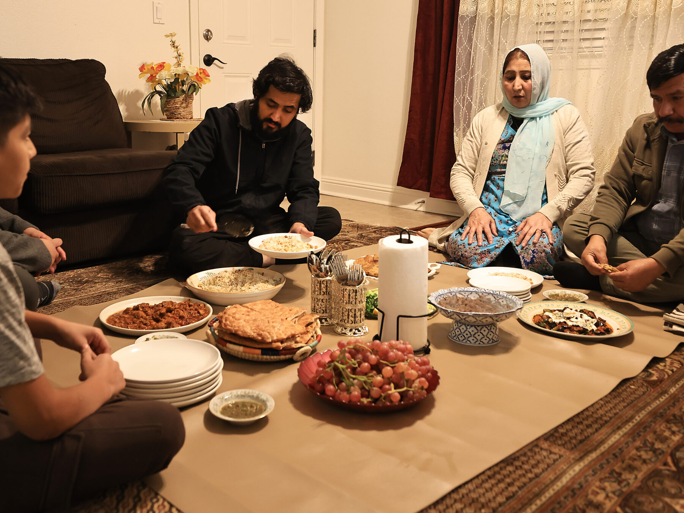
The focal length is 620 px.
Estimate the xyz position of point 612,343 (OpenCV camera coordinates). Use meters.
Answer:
(0.90, 0.29, 2.15)

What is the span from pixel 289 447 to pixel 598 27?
3.53 meters

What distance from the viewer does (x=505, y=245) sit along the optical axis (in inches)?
121

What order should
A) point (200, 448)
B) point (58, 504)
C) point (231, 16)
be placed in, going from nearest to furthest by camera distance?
point (58, 504)
point (200, 448)
point (231, 16)

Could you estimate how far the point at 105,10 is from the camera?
13.6 feet

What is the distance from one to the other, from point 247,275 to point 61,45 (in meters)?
2.55

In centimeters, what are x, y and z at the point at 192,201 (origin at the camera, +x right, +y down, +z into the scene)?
(-65, -24, 265)

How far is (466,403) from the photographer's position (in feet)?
5.61

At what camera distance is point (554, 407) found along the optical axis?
1.71 metres

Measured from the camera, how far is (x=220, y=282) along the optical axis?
238 cm

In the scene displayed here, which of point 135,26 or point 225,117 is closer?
point 225,117

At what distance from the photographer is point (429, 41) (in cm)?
478

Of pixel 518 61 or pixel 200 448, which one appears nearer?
pixel 200 448

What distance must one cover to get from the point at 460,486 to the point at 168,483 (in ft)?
2.06

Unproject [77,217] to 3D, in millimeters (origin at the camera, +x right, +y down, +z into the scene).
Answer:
(-1328, -196, 3060)

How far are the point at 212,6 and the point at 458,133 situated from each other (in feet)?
7.02

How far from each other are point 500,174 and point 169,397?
7.47 ft

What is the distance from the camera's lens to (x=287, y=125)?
286cm

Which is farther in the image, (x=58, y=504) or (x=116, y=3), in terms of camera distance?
(x=116, y=3)

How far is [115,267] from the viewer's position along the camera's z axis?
10.1ft

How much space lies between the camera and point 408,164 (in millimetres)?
5102

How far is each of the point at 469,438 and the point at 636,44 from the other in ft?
10.1

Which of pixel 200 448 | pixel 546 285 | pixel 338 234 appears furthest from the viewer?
pixel 338 234
